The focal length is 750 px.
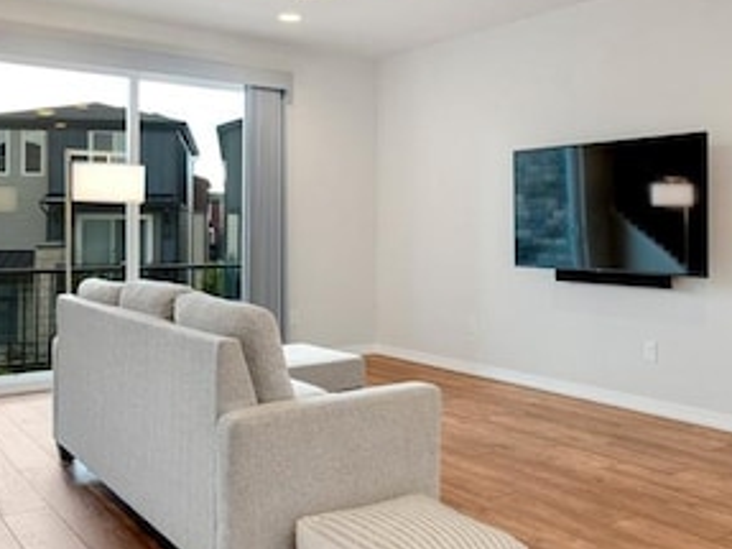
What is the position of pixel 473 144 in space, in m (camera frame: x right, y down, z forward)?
(0.87, -1.06, 5.92)

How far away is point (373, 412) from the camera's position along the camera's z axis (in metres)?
2.47

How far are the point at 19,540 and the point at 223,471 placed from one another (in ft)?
3.80

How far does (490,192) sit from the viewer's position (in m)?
5.81

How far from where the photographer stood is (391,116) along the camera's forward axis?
6703 mm

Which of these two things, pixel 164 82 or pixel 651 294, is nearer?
pixel 651 294

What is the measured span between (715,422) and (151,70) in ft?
14.8

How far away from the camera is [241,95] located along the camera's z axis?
20.2 ft

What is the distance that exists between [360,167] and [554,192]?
2220 mm

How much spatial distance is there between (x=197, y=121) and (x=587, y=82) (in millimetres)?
3086

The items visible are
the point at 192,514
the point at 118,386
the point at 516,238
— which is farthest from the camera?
the point at 516,238

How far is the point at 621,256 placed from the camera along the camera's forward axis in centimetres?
467

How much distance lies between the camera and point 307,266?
6.53 metres

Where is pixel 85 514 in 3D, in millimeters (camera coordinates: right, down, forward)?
(-1136, 962, 3119)

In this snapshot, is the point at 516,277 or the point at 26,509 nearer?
the point at 26,509

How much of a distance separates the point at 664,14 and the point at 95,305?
3768 mm

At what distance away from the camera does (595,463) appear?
3.79 meters

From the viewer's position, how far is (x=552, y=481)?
3533 millimetres

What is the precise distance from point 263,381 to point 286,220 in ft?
13.1

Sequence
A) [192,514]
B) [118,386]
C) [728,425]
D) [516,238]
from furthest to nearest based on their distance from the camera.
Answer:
[516,238] > [728,425] > [118,386] > [192,514]

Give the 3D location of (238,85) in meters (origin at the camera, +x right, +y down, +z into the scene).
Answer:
(-1.04, -1.56, 6.00)

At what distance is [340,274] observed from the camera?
6.72 meters
